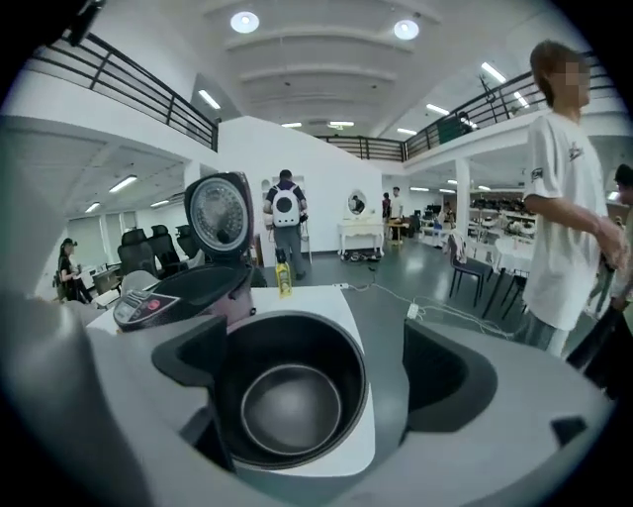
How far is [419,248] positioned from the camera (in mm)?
3798

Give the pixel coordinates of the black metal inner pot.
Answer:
(292, 406)

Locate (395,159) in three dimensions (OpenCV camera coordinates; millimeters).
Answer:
(2967, -3297, 4688)

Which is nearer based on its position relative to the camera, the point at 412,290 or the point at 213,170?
the point at 412,290

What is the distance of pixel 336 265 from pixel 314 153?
2.56 metres

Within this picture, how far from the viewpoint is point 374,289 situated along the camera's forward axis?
6.350 feet

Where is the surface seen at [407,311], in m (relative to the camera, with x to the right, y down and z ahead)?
(1.010, 0.684, 1.405)

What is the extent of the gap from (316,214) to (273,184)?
1.18 meters

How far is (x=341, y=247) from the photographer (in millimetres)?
3370

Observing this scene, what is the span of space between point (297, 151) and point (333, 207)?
1.56 m

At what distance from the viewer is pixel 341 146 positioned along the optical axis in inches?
181.66

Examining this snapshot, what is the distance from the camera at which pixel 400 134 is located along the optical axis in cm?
583.2

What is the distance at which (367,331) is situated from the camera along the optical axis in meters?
1.23

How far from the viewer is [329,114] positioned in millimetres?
5577

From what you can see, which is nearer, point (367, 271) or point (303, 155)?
point (367, 271)

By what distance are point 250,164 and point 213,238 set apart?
3.41 metres

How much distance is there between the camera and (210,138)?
2843 millimetres

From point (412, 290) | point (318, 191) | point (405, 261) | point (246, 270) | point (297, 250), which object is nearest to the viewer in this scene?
point (246, 270)
